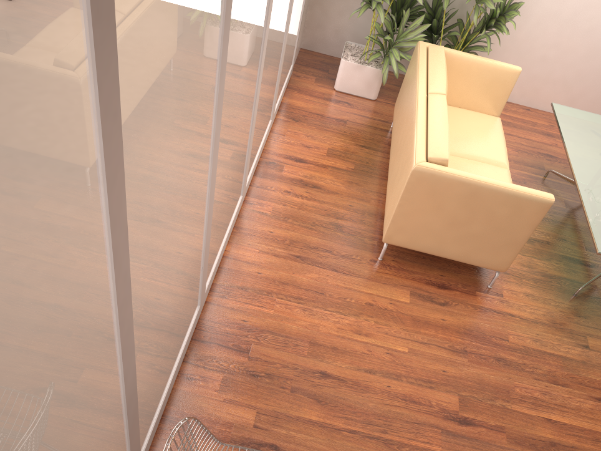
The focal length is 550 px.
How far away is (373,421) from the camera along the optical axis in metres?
2.85

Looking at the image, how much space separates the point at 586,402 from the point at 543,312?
684 millimetres

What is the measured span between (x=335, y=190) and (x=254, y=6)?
75.1 inches

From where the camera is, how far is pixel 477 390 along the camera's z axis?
3.13m

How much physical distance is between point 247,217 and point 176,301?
1.55 metres

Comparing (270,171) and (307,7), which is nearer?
(270,171)

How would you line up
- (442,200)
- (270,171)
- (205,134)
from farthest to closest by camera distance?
(270,171), (442,200), (205,134)

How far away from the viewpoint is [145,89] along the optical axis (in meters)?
1.35

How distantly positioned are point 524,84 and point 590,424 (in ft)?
12.4

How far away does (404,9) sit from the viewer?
201 inches

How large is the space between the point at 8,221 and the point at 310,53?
17.5 feet

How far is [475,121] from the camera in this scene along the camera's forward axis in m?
4.57

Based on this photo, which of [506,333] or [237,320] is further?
[506,333]

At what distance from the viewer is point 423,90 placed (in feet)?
13.0

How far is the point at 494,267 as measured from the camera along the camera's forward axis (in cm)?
366

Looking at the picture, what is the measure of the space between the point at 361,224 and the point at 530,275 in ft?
4.15

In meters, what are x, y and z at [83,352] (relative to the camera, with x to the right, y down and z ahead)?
(-0.53, 0.31, 1.32)

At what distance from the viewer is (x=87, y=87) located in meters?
1.03

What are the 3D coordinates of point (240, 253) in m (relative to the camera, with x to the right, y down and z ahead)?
(-0.39, 0.18, 3.58)

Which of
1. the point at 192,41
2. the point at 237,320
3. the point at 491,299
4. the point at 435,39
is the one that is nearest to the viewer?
the point at 192,41

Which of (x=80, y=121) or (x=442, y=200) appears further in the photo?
(x=442, y=200)

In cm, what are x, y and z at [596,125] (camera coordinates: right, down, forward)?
(242, -81, 463)

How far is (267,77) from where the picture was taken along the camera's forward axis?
365 centimetres
